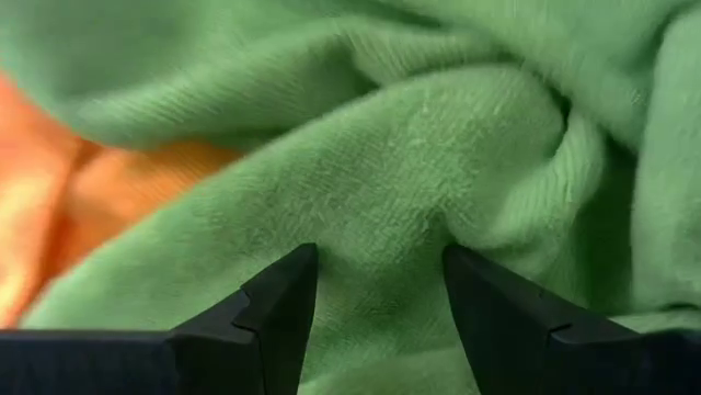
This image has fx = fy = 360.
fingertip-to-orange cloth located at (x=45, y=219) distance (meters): 0.113
